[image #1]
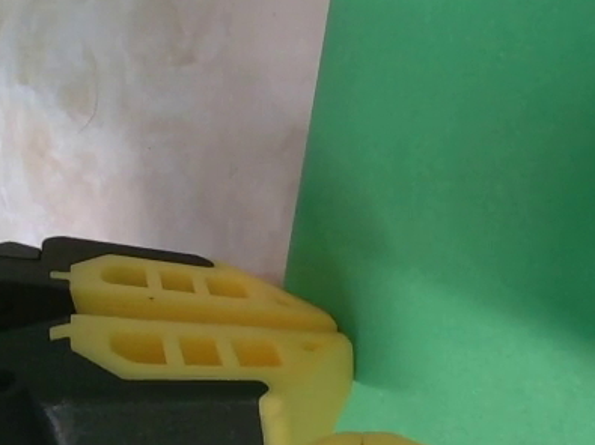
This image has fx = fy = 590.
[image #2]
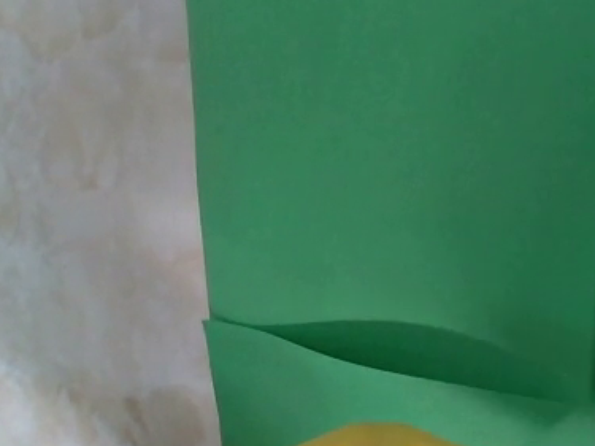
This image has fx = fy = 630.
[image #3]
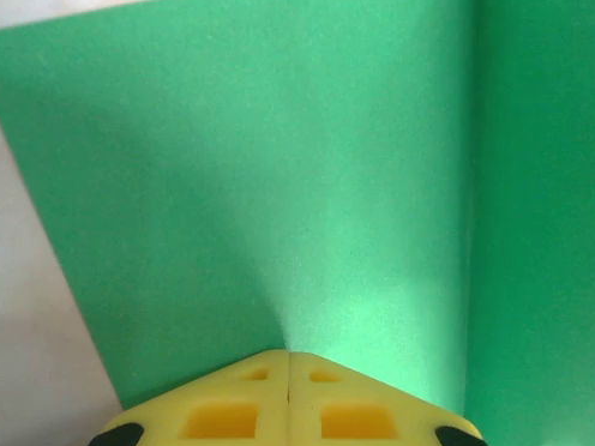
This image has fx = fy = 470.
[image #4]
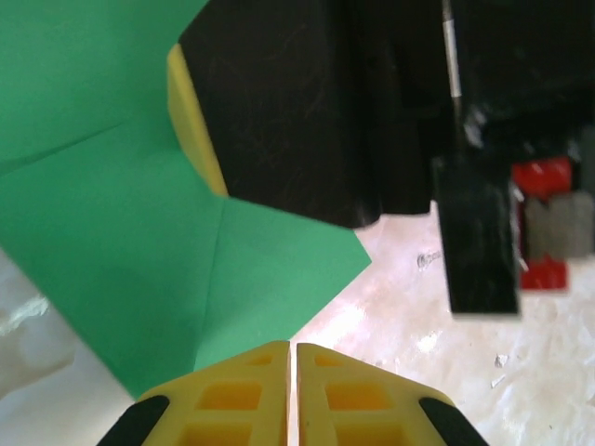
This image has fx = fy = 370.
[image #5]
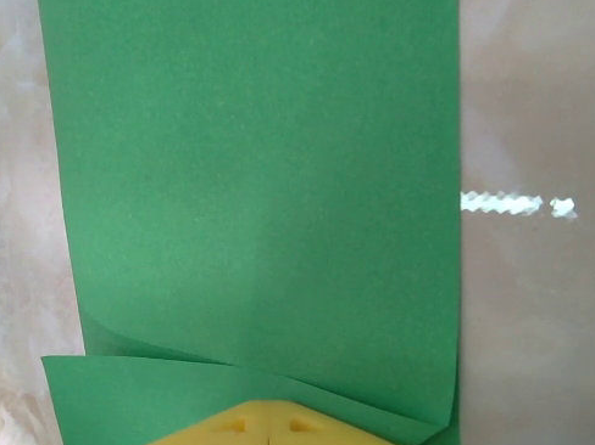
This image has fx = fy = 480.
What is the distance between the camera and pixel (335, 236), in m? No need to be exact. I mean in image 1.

The depth is 0.14 m.

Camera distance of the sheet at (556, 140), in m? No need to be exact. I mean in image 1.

The camera is 0.10 m from the sheet at (556, 140).

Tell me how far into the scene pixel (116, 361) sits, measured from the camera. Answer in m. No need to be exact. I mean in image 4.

That's 0.11 m.

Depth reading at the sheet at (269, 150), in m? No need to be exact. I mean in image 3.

Around 0.07 m.

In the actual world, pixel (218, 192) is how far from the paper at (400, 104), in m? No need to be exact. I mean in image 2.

That's roughly 0.06 m.

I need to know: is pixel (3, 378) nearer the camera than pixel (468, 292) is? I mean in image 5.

No

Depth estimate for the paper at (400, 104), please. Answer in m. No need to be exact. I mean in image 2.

Close to 0.12 m.

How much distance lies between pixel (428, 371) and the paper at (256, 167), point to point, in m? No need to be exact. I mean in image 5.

Looks like 0.04 m.

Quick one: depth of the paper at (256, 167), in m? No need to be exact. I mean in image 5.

It's 0.08 m away.

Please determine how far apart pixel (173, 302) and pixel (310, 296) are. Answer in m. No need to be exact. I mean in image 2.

That's roughly 0.05 m.

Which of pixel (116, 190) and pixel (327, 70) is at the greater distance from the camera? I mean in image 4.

Looks like pixel (116, 190).

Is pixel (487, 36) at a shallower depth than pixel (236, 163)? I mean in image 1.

Yes

